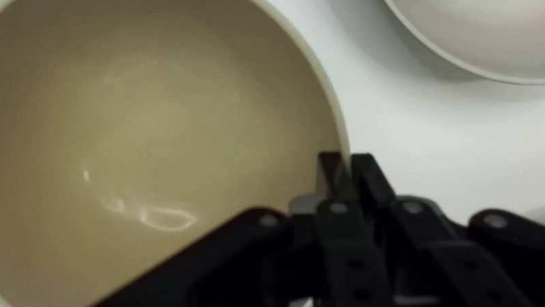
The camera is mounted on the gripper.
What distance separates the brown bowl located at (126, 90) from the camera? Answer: In camera coordinates, the brown bowl located at (126, 90) has a depth of 22.6 cm.
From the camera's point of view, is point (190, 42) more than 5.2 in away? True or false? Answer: true
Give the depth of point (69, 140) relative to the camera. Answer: The depth of point (69, 140) is 22.1 cm.
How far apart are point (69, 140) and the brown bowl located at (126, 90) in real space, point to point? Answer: A string stretched from point (69, 140) to the brown bowl located at (126, 90) would measure 3.4 cm.
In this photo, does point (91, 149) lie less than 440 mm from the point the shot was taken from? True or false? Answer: true
